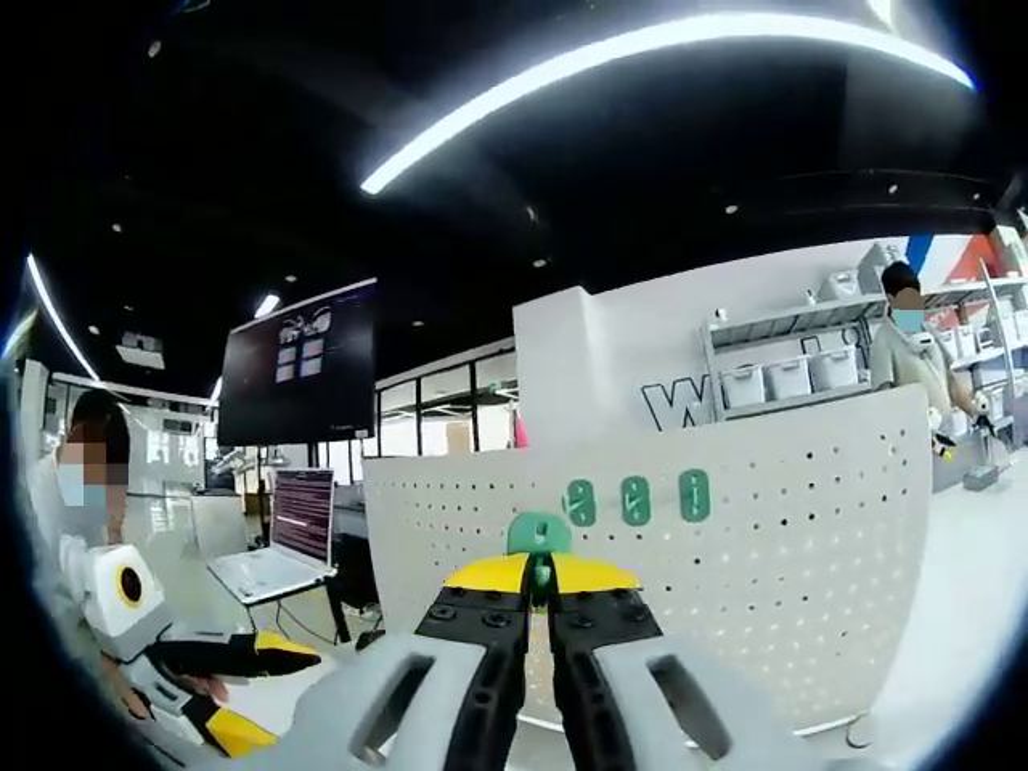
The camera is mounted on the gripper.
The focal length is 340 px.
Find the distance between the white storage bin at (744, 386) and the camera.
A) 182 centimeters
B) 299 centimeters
A)
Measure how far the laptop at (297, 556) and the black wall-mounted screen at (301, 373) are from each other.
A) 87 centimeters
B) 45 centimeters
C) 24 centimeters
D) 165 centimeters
B)
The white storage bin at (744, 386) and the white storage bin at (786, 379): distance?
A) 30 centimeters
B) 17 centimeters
A)
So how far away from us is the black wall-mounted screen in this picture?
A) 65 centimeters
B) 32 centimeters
A)
